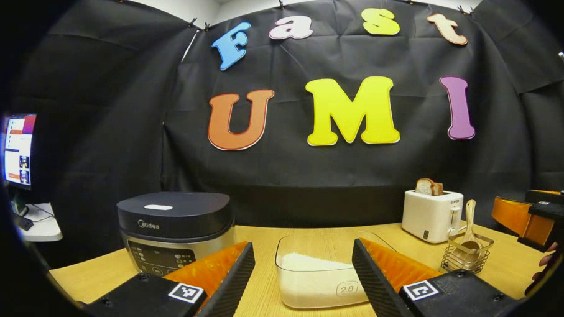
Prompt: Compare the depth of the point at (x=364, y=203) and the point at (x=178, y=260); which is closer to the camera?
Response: the point at (x=178, y=260)

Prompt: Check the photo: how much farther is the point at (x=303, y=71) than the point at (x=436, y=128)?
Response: 0.201 m

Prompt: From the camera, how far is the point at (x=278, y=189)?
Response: 0.718 m

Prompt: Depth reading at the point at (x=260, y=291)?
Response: 0.290 m

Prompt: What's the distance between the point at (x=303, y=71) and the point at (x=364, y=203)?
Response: 0.636 m

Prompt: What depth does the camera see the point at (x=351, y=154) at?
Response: 0.651 m

